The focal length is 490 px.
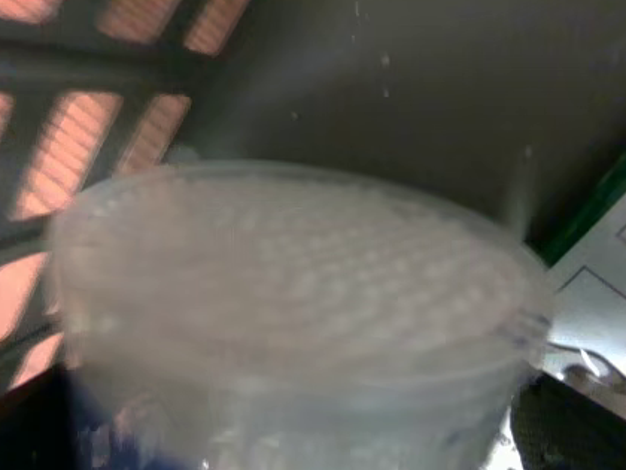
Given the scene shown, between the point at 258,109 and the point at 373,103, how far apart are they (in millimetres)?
26

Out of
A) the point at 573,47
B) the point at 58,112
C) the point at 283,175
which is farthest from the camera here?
the point at 283,175

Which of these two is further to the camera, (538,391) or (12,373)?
(12,373)

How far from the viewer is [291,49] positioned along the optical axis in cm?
10.5

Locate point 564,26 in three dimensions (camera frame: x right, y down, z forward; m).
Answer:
(0.050, -0.042, 0.096)

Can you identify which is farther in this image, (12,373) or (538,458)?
(12,373)

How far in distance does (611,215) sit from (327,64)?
0.068 metres

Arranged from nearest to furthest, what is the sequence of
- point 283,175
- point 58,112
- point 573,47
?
point 58,112 < point 573,47 < point 283,175

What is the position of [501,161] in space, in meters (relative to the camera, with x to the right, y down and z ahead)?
(0.042, -0.016, 0.107)

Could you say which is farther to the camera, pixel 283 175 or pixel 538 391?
pixel 283 175

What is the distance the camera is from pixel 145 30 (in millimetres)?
72

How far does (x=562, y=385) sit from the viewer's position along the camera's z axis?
85 millimetres

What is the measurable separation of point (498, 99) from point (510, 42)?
11mm

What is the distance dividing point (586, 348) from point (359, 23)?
0.088 meters

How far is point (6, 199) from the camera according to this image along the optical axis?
7.1 centimetres

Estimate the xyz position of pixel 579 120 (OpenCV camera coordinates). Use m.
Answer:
(0.056, -0.024, 0.101)

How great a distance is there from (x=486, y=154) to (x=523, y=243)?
0.074 ft

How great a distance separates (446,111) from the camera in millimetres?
106

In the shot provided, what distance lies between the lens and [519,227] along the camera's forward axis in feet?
0.362

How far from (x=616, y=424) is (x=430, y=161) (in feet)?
0.201

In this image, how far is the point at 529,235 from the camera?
110 mm

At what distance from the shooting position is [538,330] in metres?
0.109

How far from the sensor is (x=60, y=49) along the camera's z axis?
60 mm
